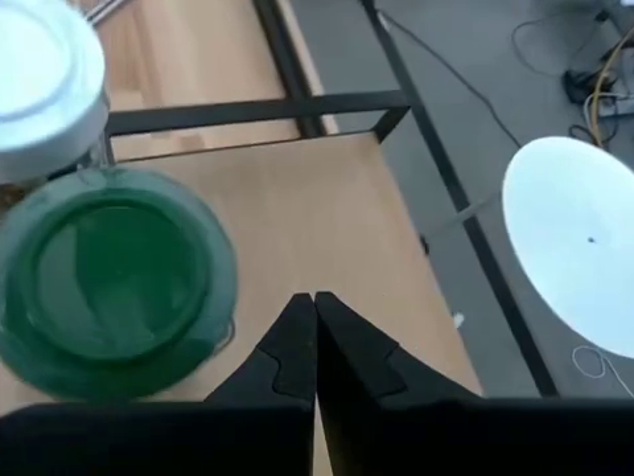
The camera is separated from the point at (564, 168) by 81.1 centimetres.
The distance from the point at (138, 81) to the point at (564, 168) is 74.2 centimetres.
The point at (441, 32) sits 198.4 centimetres from the camera.
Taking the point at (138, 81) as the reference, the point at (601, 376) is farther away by 115.8 centimetres.
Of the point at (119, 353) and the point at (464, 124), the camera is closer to the point at (119, 353).
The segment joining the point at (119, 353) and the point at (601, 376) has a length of 182.5 centimetres.
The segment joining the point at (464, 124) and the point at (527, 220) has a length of 118.7 centimetres.
